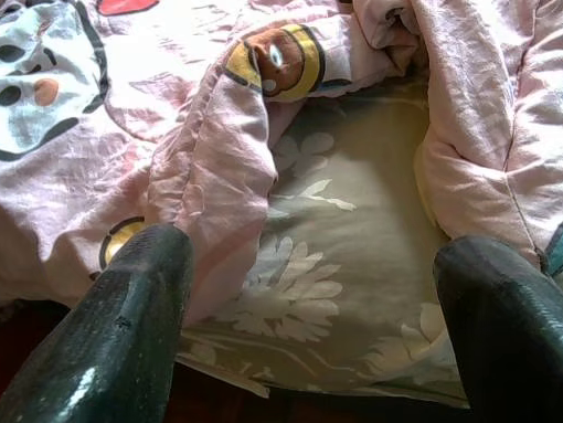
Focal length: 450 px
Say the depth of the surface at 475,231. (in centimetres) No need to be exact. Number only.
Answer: 25
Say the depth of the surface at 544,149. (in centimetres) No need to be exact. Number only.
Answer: 25
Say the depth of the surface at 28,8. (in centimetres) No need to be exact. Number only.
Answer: 45
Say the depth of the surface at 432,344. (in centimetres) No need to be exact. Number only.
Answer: 28
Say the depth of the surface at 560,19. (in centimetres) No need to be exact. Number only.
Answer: 27
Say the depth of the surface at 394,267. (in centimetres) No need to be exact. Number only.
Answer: 28
